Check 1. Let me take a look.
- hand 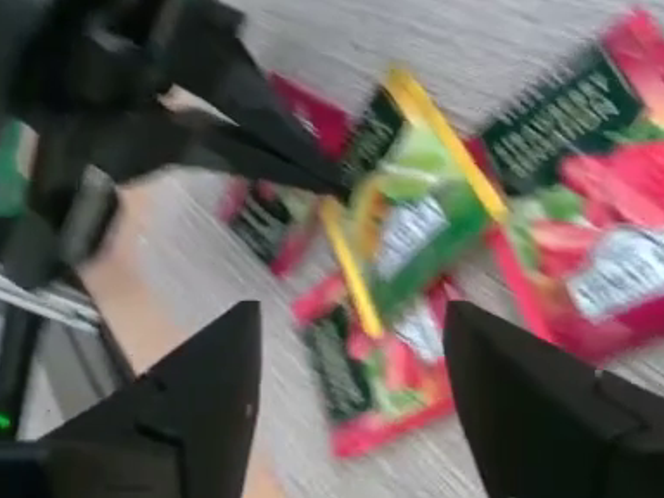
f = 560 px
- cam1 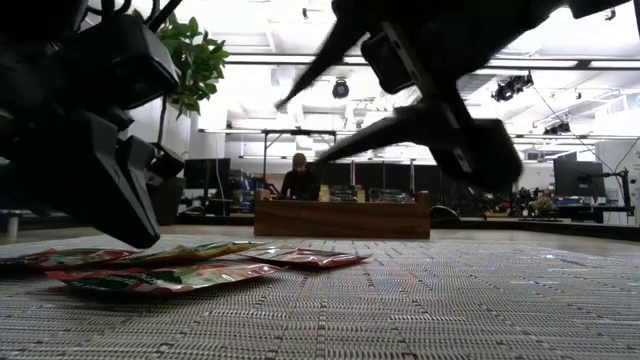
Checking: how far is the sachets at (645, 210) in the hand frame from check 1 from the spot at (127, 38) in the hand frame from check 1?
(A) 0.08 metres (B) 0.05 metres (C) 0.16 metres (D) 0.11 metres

C

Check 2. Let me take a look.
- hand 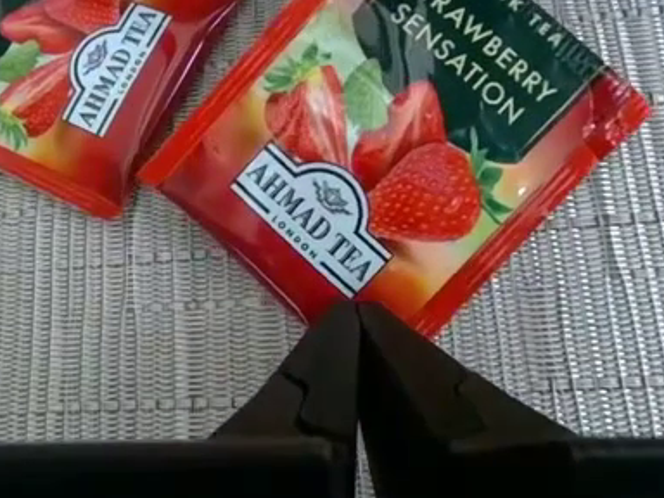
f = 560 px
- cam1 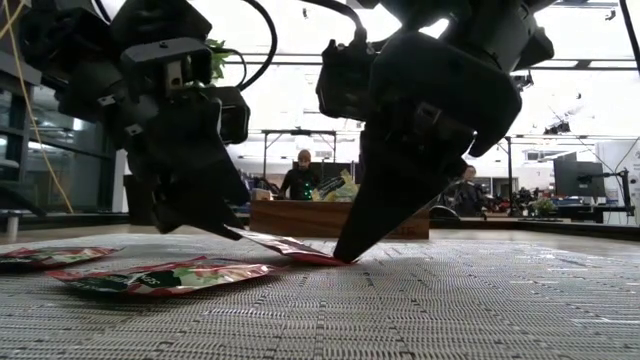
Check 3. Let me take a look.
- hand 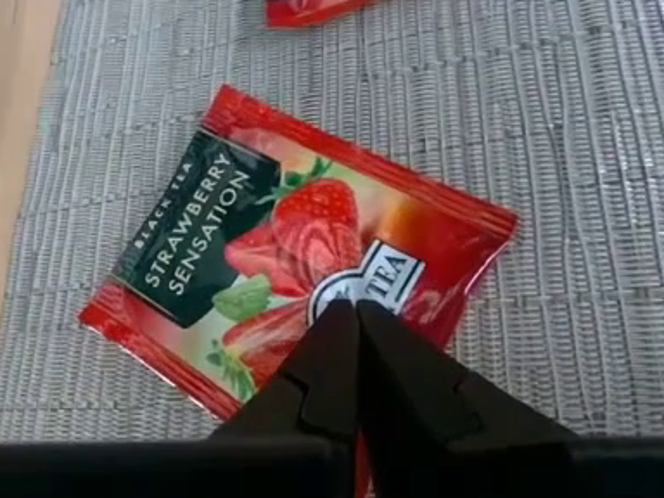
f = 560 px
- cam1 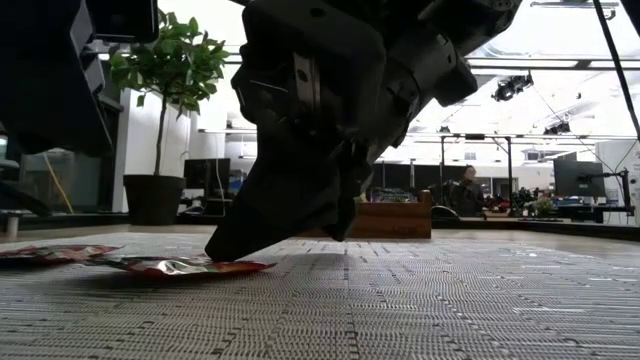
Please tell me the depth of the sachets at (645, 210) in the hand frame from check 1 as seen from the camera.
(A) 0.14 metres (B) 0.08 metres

A

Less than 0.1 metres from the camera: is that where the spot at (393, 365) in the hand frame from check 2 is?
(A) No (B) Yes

B

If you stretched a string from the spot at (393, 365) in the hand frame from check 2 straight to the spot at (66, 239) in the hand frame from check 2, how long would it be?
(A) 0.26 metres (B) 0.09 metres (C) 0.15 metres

C

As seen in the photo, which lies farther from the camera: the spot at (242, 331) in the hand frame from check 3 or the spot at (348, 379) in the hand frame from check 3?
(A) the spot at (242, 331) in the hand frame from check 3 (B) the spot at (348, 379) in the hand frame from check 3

A

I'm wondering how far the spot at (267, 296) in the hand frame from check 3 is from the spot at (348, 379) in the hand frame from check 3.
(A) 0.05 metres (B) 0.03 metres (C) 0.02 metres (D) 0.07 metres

D

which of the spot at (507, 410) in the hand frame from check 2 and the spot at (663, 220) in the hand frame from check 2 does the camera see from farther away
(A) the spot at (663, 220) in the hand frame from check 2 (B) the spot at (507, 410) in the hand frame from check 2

A

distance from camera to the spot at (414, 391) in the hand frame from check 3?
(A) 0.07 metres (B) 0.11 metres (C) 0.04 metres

A

